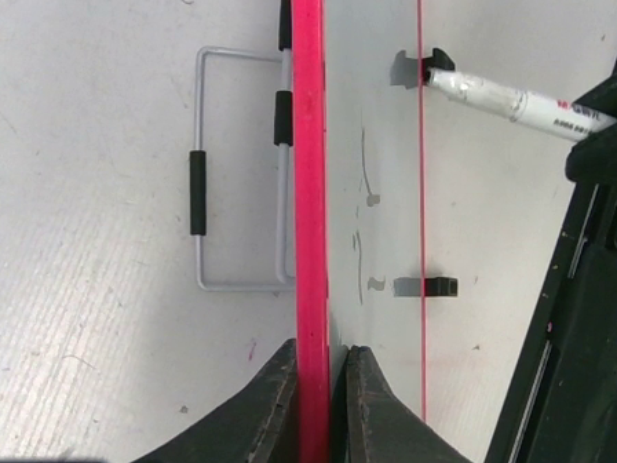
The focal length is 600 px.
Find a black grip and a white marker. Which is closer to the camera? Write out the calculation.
Black grip: at (194, 153), depth ≈ 37.4 cm
White marker: at (563, 119), depth ≈ 17.1 cm
Comparison: 17.1 < 37.4
Closer: white marker
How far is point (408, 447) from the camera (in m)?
0.08
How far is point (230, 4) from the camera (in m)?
0.38
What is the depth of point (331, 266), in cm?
12.0
